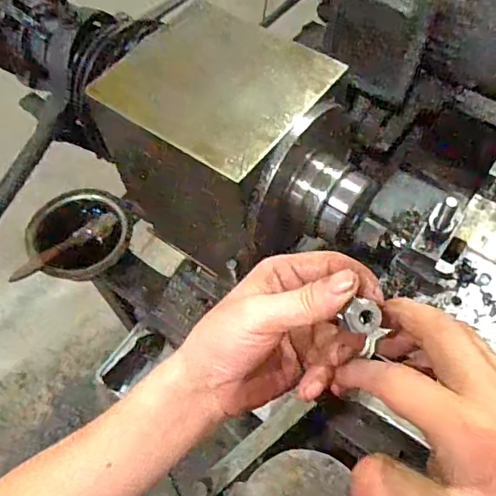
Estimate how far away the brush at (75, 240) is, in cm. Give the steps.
Edge pixels: (9, 280), (117, 219)
Real size across the line of sight ≈ 15.8 cm
Size in pixels = √((117 - 9)² + (280 - 219)²) = 124 px
Focal length ≈ 510 px
Depth = focal length · real size / size in pixels = 510 · 15.8 / 124 = 65.0 cm
